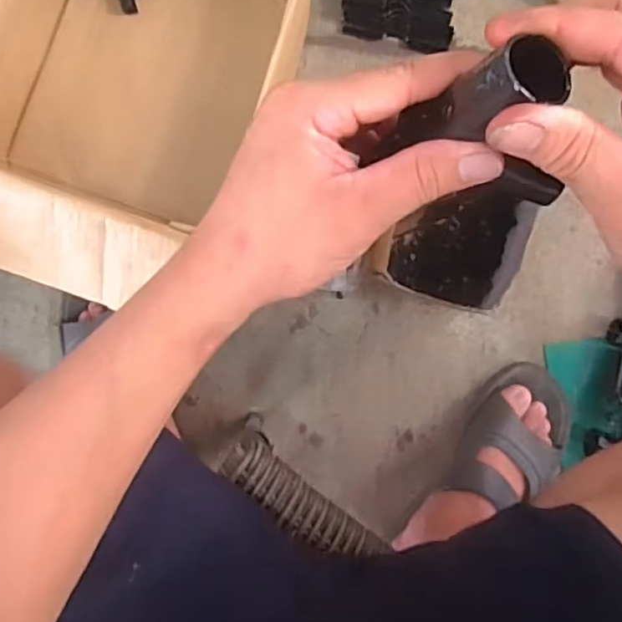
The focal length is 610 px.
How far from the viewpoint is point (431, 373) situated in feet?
2.438

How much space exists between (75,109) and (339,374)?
443mm

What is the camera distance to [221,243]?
25.5 centimetres

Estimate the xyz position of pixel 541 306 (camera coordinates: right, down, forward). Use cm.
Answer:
(26.8, -0.9, 73.9)

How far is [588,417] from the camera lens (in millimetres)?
742

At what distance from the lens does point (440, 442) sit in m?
0.751

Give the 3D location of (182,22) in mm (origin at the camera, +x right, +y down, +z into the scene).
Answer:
(-155, -347, 685)

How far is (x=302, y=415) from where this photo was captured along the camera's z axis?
0.744 meters

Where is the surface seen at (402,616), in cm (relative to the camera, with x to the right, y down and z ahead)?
(6.3, 21.1, 47.5)

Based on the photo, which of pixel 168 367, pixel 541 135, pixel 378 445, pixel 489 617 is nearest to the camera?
pixel 541 135

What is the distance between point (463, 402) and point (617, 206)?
544 millimetres

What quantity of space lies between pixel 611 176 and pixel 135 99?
593 millimetres

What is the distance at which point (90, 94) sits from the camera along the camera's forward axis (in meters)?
0.679

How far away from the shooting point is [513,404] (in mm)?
718

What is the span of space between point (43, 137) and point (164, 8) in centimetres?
21.5

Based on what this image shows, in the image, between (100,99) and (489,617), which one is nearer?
(489,617)

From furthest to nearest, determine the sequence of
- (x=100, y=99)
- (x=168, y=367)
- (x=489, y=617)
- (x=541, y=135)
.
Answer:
(x=100, y=99) → (x=489, y=617) → (x=168, y=367) → (x=541, y=135)

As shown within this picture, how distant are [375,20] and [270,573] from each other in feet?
1.938

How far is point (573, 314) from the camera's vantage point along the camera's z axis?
739 mm

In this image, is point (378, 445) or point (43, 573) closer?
point (43, 573)

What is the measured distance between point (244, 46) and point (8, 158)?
0.315 meters

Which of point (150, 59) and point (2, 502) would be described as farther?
point (150, 59)

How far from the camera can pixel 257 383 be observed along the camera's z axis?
73.5 centimetres
